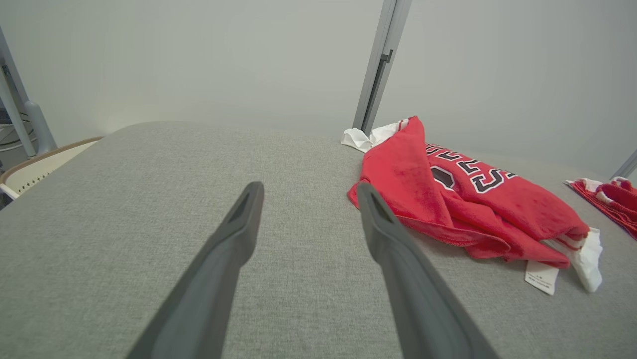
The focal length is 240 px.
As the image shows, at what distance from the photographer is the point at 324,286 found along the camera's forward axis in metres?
0.205

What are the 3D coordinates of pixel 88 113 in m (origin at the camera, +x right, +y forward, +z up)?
(-0.719, 0.740, 0.181)

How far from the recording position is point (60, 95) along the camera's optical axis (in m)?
0.704

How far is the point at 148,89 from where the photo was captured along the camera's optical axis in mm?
703

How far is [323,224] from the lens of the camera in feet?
0.856

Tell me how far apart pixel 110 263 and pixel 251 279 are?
0.387 feet

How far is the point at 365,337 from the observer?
18.0cm

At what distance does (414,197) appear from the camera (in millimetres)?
278

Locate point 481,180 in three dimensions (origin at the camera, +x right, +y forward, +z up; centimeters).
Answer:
(18.9, 27.7, -1.1)

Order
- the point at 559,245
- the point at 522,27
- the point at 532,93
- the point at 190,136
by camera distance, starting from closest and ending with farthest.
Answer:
the point at 559,245 → the point at 190,136 → the point at 522,27 → the point at 532,93

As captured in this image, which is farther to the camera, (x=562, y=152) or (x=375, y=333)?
(x=562, y=152)

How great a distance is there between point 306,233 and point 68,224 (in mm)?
231

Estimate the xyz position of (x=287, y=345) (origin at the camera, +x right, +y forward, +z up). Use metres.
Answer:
(-0.021, 0.168, -0.122)

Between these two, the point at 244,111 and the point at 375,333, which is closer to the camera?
the point at 375,333

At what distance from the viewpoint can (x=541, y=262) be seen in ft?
0.832

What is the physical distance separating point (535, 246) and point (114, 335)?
1.177 ft

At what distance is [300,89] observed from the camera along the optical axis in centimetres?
71.5

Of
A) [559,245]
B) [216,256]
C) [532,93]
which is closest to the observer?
[216,256]

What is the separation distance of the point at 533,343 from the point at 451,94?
697 millimetres

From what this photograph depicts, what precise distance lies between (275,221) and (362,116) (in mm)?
595

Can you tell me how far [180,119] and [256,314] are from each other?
2.426 feet

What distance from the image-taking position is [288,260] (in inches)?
8.67

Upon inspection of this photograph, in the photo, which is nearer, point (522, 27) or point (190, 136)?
point (190, 136)
